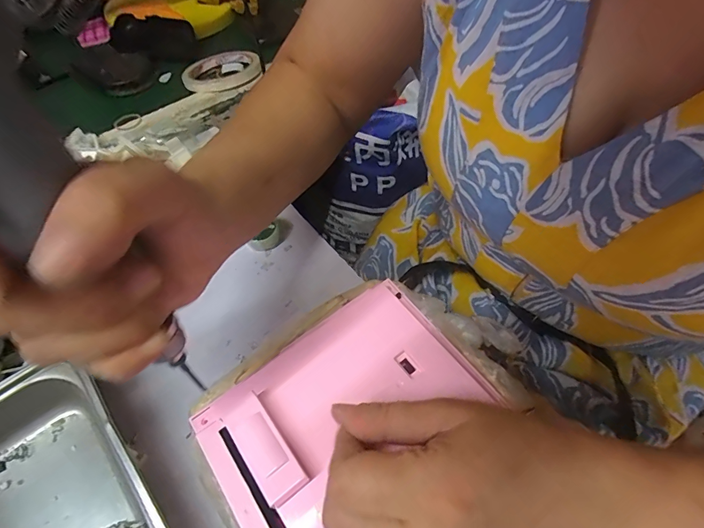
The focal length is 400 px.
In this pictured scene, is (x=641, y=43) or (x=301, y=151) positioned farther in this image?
(x=301, y=151)

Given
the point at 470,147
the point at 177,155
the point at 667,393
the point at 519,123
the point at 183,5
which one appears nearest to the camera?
the point at 519,123

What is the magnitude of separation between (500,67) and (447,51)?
43 millimetres

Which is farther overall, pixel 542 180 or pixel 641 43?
pixel 542 180

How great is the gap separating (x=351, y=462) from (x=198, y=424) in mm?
122

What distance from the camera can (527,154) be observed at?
0.209 m

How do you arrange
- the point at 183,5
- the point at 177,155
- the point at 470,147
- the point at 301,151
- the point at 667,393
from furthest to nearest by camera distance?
the point at 183,5 → the point at 177,155 → the point at 667,393 → the point at 301,151 → the point at 470,147

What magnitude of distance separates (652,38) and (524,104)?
0.055 metres

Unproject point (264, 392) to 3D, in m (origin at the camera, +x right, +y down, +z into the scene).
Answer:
(-0.053, 0.078, 0.241)

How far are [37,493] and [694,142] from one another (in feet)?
1.312

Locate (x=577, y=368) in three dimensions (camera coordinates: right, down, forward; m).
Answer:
(0.195, 0.091, 0.345)

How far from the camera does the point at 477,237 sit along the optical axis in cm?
33.2

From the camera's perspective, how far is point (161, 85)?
52.9cm

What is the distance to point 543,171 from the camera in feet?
0.679

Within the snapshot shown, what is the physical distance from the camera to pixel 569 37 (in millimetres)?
179

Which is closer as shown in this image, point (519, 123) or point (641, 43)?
point (641, 43)

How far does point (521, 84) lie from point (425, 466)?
0.184 meters

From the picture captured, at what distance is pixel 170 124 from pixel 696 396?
589 mm

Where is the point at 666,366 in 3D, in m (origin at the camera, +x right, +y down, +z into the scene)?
(0.270, 0.088, 0.342)

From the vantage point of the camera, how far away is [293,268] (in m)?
0.361

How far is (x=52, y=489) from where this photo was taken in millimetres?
253

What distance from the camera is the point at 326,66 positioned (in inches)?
11.76

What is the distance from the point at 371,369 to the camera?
248mm
